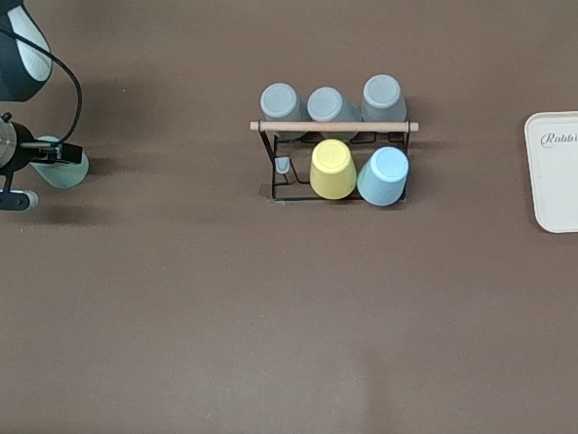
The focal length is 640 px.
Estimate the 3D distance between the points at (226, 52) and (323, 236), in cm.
40.5
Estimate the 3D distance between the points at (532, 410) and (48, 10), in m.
1.140
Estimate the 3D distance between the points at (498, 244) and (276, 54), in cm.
53.8
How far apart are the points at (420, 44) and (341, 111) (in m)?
0.304
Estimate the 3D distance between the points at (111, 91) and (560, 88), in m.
0.832
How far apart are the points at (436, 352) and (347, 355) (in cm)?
14.3
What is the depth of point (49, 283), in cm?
106.1
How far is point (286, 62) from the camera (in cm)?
119.4
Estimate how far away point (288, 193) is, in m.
1.110
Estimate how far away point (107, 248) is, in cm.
108.0
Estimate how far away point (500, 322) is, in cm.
103.6
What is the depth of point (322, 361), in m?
1.019
